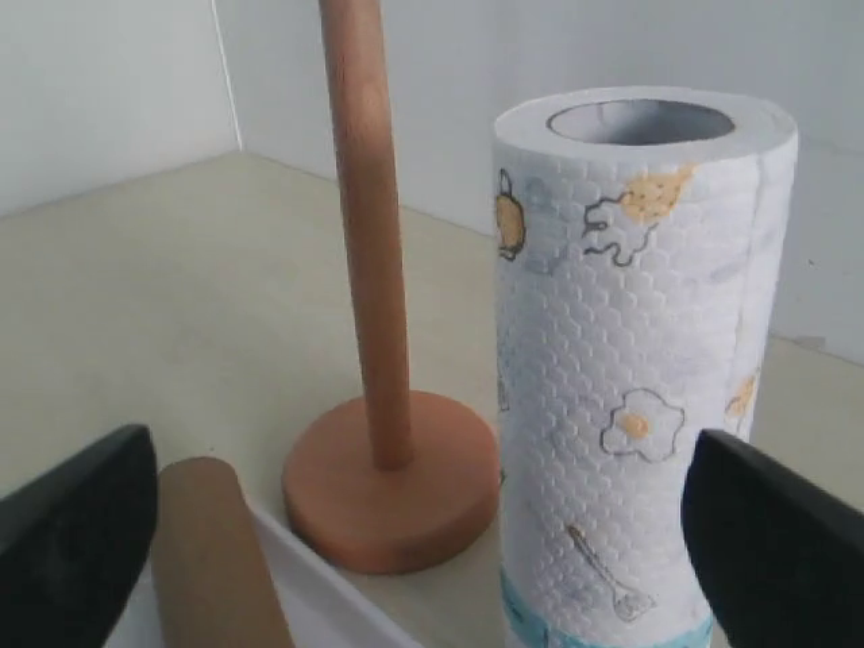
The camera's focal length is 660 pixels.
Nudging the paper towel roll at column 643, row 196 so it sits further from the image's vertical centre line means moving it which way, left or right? right
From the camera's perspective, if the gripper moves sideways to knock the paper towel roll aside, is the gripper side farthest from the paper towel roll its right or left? left
